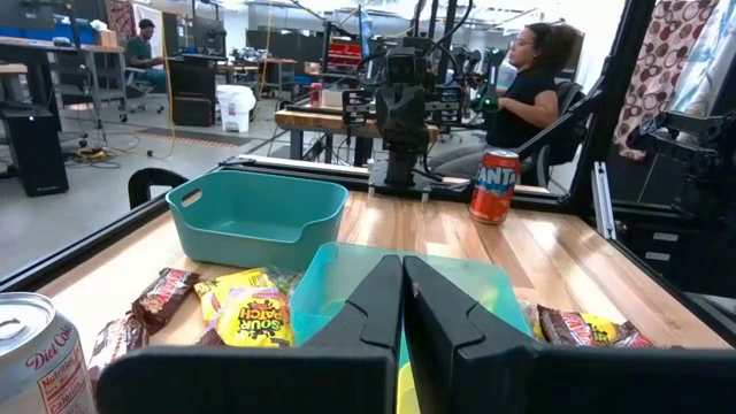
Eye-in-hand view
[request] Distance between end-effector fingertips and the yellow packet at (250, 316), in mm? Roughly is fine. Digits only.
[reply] 260
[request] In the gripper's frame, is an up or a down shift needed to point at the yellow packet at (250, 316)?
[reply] down
